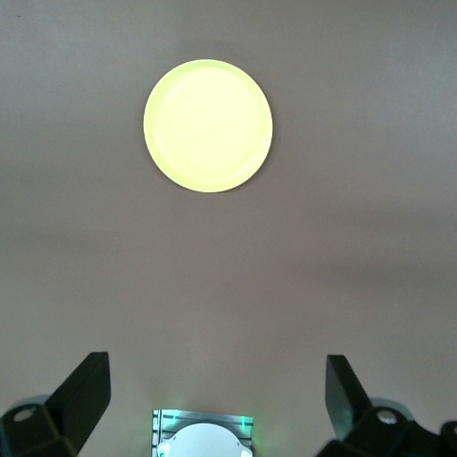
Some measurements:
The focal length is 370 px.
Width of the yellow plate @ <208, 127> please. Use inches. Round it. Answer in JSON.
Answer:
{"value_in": 7}
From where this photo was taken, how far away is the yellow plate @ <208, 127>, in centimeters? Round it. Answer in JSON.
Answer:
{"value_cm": 54}
